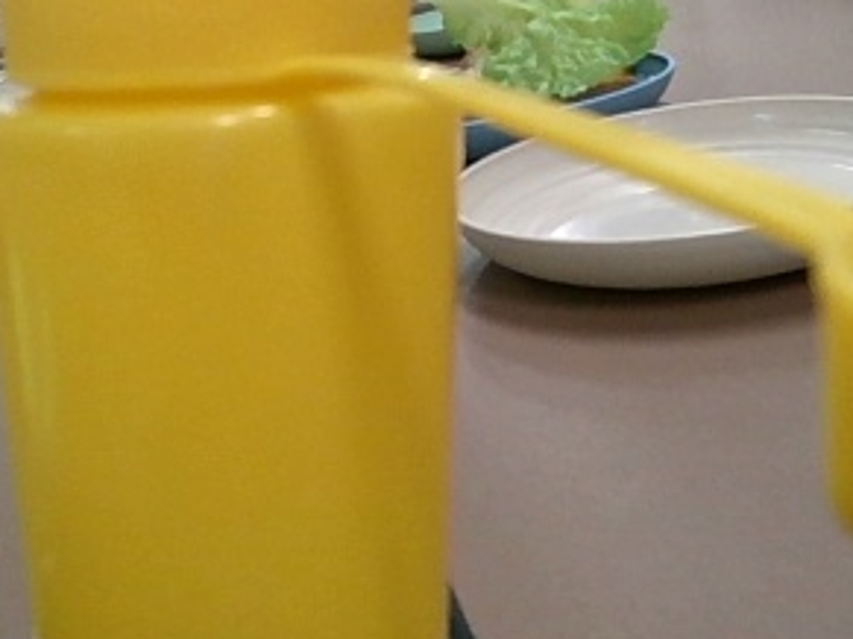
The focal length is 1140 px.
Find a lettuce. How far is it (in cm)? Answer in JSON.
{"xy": [552, 42], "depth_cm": 67.7}
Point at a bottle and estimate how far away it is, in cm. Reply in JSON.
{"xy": [221, 247], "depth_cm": 8.6}
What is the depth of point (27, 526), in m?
0.100
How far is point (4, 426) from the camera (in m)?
0.391
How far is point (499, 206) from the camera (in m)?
0.485
